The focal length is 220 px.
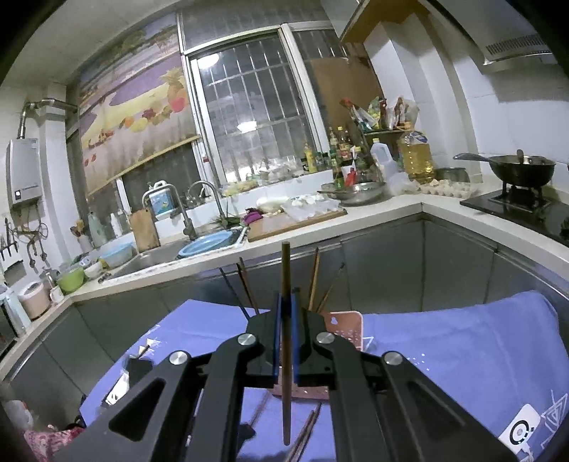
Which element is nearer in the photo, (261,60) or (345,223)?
(345,223)

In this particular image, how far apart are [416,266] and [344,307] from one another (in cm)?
36.8

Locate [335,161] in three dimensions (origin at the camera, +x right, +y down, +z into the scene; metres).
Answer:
(0.285, -0.478, 1.186)

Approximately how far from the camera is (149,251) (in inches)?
47.08

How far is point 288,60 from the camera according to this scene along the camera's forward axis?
1143 mm

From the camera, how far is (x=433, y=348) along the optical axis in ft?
0.996

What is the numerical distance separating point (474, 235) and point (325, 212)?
557mm

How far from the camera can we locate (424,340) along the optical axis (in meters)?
0.329

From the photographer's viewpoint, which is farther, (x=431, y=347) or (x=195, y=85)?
(x=195, y=85)

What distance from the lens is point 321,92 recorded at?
3.696 feet

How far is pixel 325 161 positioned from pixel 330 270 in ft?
2.373

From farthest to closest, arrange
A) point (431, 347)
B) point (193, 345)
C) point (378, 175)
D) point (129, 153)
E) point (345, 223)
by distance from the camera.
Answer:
point (129, 153)
point (378, 175)
point (345, 223)
point (193, 345)
point (431, 347)

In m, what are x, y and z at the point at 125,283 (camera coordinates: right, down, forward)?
(-0.716, 0.175, 0.771)

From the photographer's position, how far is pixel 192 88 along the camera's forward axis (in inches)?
42.12

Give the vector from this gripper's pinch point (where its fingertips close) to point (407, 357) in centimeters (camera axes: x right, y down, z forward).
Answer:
(21.7, 16.8, 18.2)

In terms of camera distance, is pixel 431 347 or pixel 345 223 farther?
pixel 345 223

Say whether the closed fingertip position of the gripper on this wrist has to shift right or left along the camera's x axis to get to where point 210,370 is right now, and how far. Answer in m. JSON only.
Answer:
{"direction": "left", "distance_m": 0.028}

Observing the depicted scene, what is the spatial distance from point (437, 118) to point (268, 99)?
108.9cm

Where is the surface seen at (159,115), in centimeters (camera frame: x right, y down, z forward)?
(-83.4, -84.3, 107.6)

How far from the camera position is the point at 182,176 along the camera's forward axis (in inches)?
49.37

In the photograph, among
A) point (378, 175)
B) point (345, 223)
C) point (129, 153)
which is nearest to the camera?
point (345, 223)

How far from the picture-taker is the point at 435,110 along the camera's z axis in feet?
2.708

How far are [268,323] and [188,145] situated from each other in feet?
4.686

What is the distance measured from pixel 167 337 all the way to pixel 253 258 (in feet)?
1.321

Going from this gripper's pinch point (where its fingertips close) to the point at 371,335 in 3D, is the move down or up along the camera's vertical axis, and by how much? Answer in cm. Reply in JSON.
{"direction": "down", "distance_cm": 15.0}

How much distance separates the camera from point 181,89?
41.14 inches

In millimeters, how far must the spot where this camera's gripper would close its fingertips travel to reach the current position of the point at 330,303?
763
